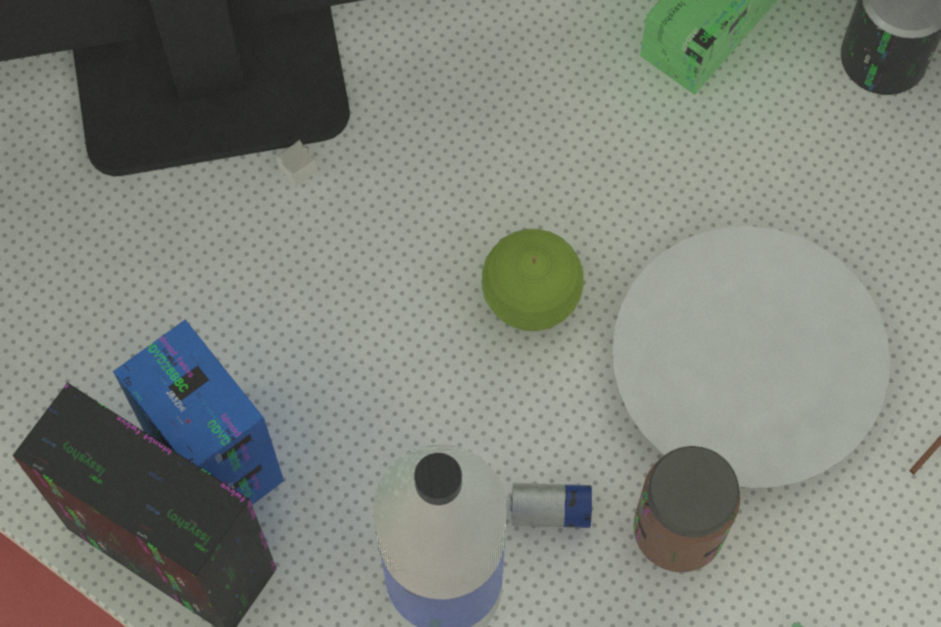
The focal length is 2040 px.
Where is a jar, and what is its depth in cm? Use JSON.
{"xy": [686, 508], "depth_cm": 146.5}
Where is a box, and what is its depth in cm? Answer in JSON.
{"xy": [200, 411], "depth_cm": 143.8}
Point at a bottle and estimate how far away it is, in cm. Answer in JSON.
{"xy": [441, 537], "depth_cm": 130.7}
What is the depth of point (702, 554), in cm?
151.5
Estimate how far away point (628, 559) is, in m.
1.570
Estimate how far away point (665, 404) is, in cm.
160.4
